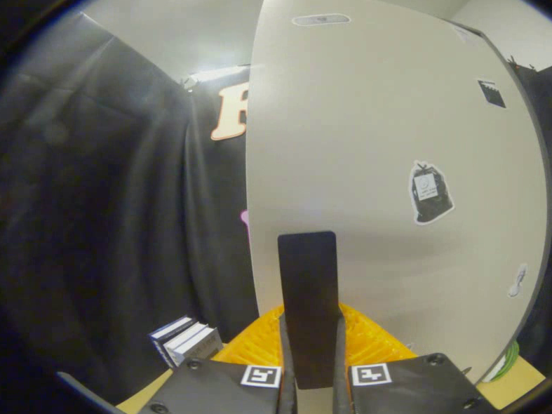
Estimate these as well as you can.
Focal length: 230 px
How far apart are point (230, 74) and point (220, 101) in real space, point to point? around 253 millimetres
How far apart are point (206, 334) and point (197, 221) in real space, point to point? around 559 millimetres
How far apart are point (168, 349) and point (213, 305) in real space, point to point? around 532 millimetres
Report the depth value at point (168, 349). around 308 millimetres
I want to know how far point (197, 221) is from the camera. around 875 millimetres
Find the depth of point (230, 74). around 1090 millimetres
